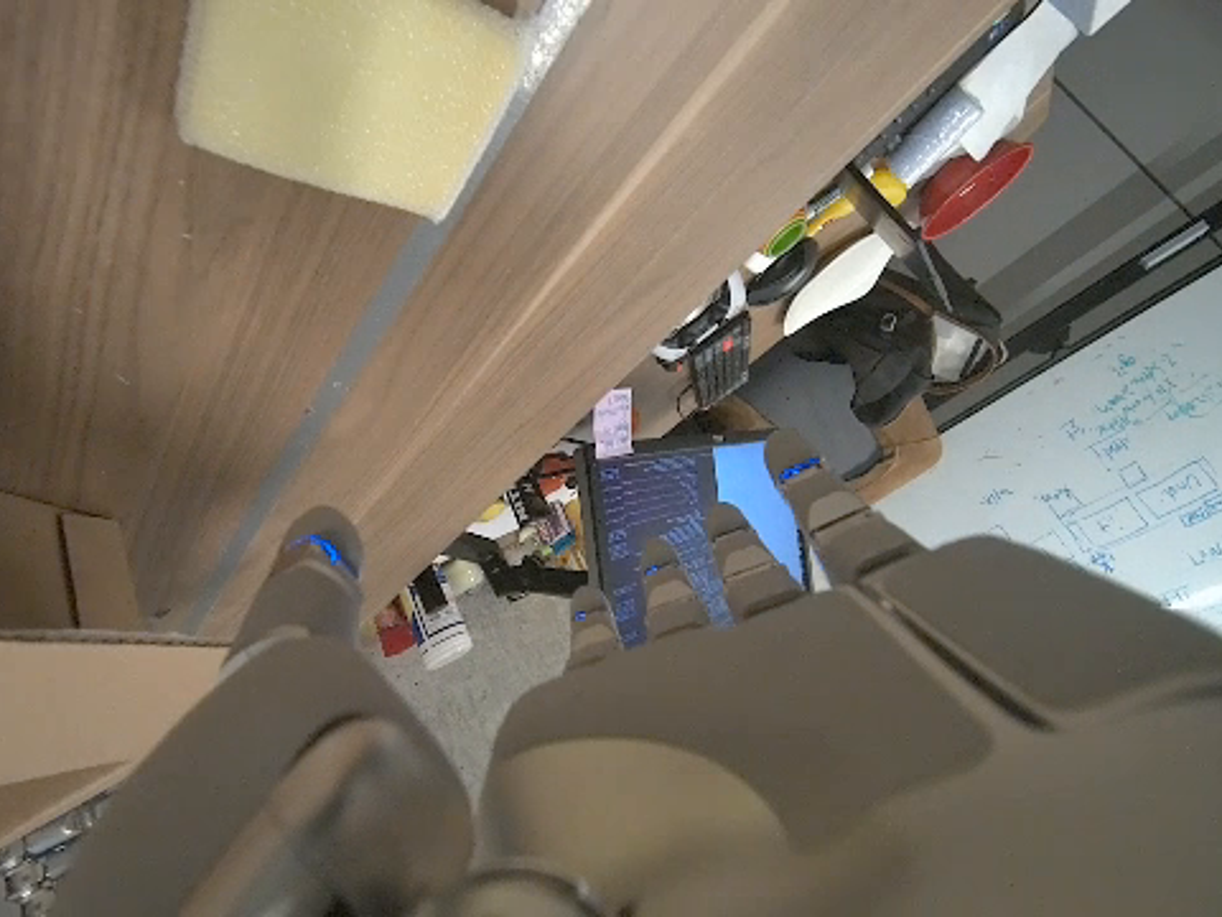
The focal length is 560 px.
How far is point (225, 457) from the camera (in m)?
0.34
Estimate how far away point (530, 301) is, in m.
0.35
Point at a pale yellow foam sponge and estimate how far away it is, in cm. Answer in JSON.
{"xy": [344, 92], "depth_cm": 18.5}
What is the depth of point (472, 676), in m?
1.47
